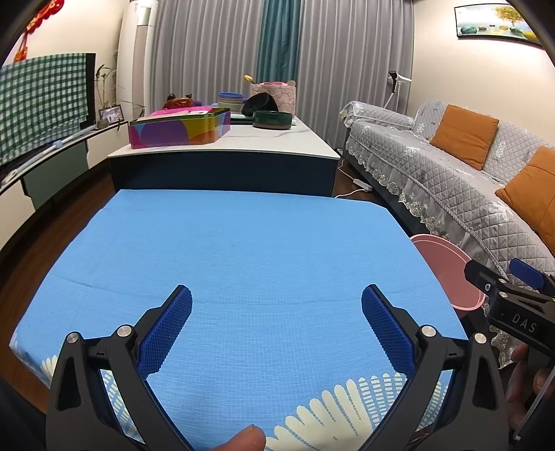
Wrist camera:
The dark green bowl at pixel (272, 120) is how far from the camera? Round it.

68 centimeters

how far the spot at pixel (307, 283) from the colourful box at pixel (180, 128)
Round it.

43 centimeters

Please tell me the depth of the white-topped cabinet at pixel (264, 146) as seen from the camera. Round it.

47 centimeters

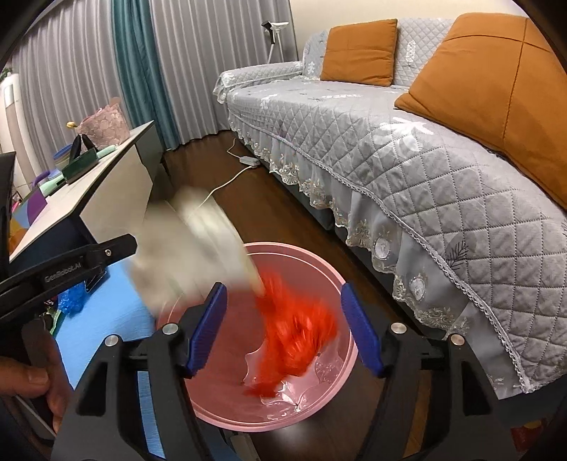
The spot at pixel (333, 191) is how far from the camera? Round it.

48 centimeters

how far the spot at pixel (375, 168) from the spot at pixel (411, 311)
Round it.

30 centimeters

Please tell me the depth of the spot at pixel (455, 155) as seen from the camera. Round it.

19 centimeters

